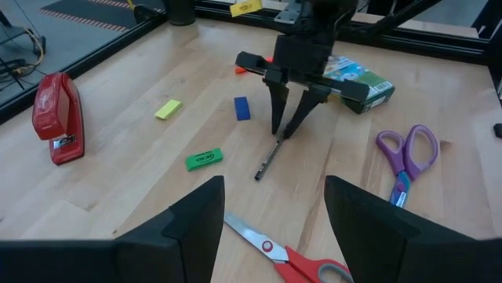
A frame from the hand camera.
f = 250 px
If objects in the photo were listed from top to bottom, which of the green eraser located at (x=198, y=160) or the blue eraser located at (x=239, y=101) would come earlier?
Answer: The blue eraser
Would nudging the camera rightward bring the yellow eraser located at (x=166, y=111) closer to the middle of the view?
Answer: No
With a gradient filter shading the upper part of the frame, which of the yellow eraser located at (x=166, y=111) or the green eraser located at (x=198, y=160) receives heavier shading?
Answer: The yellow eraser
